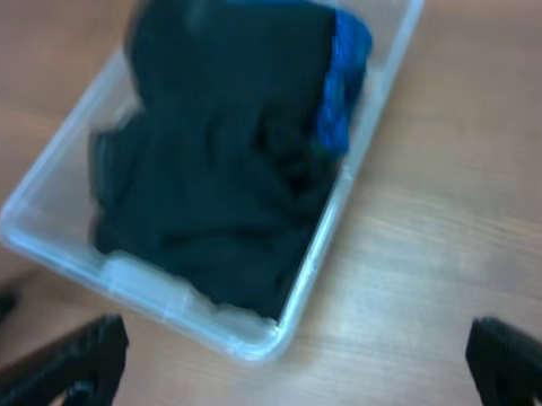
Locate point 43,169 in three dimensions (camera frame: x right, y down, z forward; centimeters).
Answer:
(-20.8, -3.1, 35.0)

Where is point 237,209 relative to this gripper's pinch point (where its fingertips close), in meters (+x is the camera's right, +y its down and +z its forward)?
(-0.031, -0.030, 0.189)

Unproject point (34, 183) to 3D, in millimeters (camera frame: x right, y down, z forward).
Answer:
(-214, -18, 346)

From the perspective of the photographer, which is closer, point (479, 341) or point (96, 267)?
point (479, 341)

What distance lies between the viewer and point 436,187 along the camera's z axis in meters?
0.403

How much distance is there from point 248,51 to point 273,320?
9.07 inches

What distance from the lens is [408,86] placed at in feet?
1.518

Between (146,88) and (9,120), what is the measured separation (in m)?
0.350

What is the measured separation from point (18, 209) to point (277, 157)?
9.45 inches

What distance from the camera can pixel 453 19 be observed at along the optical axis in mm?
490

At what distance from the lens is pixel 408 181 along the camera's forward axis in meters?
0.413

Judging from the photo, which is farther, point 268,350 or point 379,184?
point 379,184

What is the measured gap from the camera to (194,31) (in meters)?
0.338

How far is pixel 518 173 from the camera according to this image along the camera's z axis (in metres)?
0.390

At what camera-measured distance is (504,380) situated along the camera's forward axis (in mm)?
77

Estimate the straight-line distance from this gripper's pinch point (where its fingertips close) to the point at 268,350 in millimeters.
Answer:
164

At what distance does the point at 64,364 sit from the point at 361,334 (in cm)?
33.2

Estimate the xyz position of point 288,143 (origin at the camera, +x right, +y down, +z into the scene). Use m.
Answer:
(0.014, -0.046, 0.283)

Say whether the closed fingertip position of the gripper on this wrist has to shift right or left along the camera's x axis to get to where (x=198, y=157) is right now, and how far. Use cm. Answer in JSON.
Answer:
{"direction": "left", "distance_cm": 6.1}

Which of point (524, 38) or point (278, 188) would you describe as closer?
point (278, 188)

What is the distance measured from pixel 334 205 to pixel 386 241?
14.4 cm

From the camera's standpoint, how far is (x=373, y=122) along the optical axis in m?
0.304

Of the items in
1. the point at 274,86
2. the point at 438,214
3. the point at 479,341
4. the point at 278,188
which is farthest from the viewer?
the point at 438,214

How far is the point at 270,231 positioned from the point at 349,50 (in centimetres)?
18.7

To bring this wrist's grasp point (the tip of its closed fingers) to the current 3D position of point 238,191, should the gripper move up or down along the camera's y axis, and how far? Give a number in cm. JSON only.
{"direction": "up", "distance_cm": 4.4}

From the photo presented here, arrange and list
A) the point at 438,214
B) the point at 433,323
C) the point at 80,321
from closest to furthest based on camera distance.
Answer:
the point at 433,323 < the point at 438,214 < the point at 80,321

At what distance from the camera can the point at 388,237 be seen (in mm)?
393
